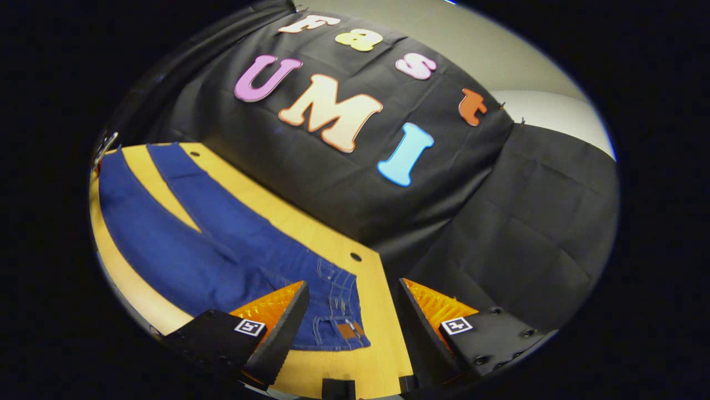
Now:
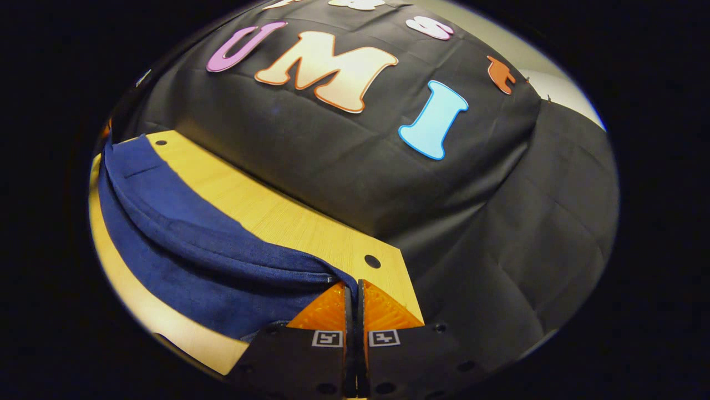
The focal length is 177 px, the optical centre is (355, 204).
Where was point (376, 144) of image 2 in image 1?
[362, 175]
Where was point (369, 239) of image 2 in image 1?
[355, 244]
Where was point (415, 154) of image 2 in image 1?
[389, 182]
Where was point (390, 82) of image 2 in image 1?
[375, 126]
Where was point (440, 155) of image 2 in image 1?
[407, 183]
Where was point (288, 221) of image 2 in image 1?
[297, 224]
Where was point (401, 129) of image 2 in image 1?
[380, 164]
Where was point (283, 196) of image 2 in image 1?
[292, 207]
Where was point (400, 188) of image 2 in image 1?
[377, 205]
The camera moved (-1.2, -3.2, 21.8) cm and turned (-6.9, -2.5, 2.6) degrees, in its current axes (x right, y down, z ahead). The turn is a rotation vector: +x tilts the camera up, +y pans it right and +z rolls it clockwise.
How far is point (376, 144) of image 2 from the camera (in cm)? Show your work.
In image 1: (362, 175)
Lens distortion: too large to triangulate
Depth ~ 45.8 cm
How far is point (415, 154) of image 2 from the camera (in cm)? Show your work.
In image 1: (389, 182)
Lens distortion: too large to triangulate
Depth ~ 47.9 cm
